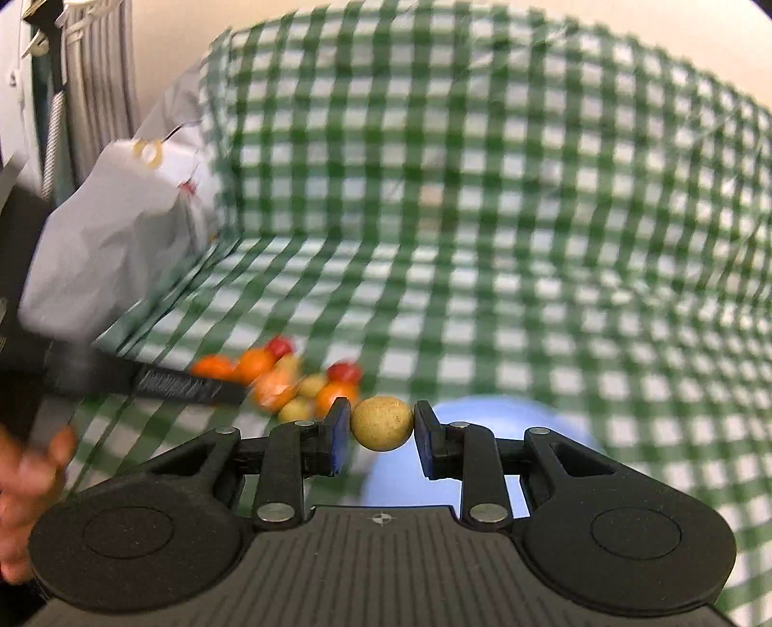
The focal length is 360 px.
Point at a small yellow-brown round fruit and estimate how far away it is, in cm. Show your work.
Location: (381, 421)
Endpoints: (382, 396), (382, 451)
Apparent size = 451 - 396 = 55 px
True size ~ 2.1 cm
Depth = focal length * true size / apparent size = 360 * 2.1 / 55 = 13.7 cm
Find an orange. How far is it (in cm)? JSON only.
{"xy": [255, 362], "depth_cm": 34.2}
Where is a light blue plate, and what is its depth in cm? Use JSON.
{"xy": [395, 482], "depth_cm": 26.2}
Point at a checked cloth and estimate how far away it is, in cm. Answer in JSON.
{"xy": [462, 199], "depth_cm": 52.9}
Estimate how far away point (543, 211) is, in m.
0.508
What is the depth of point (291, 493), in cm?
6.3
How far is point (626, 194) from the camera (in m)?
0.457
